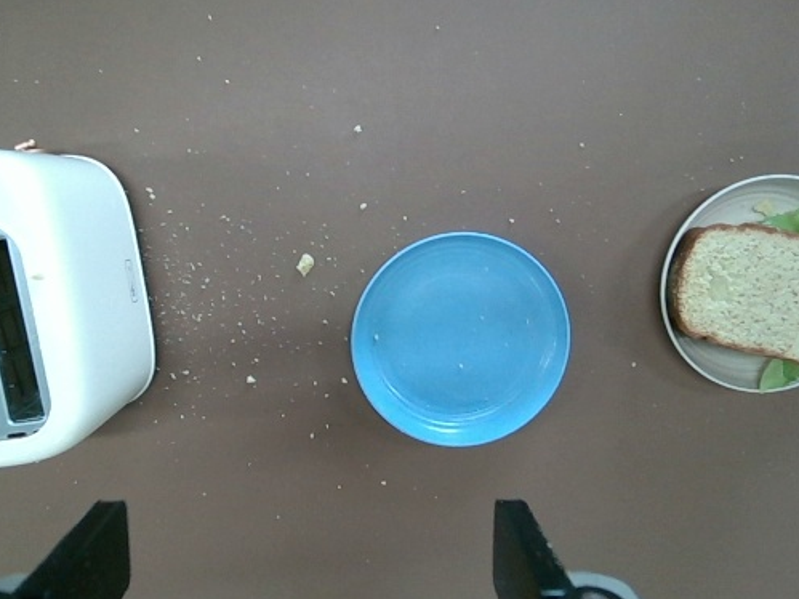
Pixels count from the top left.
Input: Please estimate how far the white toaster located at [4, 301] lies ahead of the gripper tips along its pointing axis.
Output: ~277 mm.
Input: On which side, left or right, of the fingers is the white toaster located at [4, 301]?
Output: Left.
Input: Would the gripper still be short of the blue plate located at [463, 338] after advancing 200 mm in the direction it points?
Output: Yes.
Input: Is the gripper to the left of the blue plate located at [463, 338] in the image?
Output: Yes.
